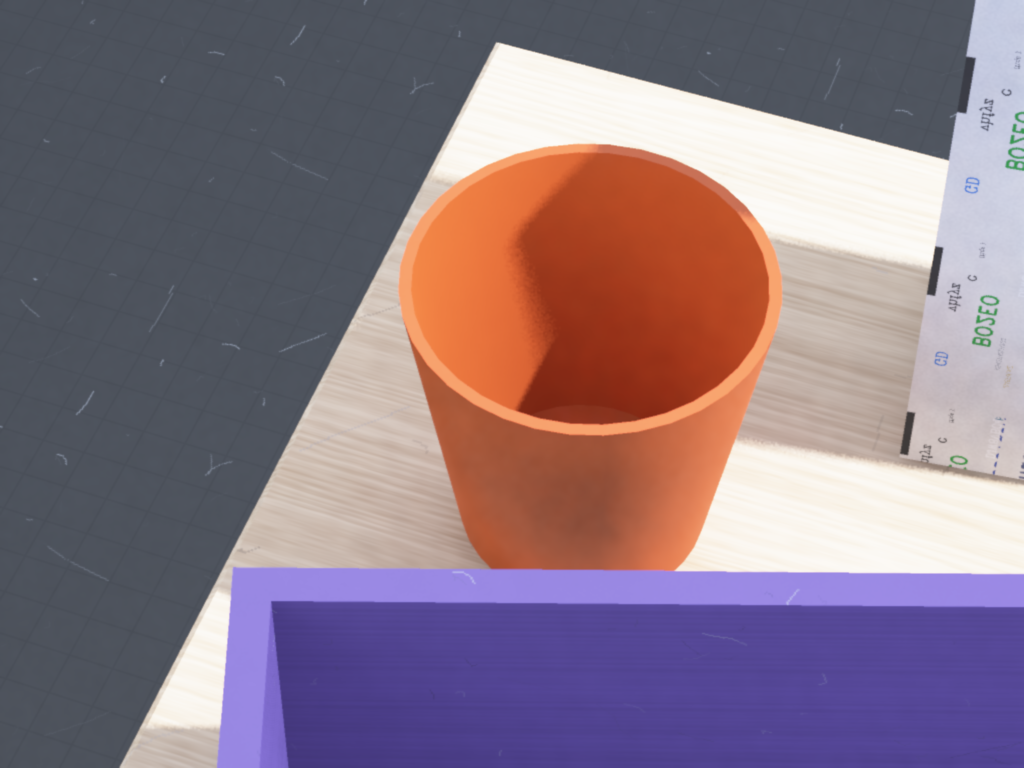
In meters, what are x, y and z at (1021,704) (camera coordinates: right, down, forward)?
(0.118, 0.074, 0.706)

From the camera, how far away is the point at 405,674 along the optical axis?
0.699 m

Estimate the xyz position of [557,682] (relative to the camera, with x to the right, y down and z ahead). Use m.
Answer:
(0.010, 0.069, 0.701)

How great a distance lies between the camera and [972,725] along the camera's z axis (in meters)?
0.714

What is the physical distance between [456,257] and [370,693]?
11.2cm

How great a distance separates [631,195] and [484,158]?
11.7 cm

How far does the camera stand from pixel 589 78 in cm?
88.1

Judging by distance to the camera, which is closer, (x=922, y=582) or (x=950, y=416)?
(x=922, y=582)

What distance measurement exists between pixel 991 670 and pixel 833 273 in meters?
0.171

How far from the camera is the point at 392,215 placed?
5.502ft

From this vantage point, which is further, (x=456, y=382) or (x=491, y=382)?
(x=491, y=382)

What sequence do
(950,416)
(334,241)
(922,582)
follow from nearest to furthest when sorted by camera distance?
(922,582) → (950,416) → (334,241)

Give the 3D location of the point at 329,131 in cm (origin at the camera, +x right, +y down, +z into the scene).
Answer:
(-10.3, -14.2, 171.7)

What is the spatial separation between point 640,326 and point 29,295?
911 mm

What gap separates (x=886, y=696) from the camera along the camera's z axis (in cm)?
70.4

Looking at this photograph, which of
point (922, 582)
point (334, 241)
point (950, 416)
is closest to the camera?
point (922, 582)

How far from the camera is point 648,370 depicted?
786 millimetres

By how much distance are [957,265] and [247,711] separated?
20.6 cm

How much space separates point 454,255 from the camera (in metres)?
0.745

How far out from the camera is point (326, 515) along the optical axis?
78.3cm

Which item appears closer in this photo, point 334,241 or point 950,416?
point 950,416

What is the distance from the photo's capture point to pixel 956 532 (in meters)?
0.781

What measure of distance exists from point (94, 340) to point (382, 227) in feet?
0.561
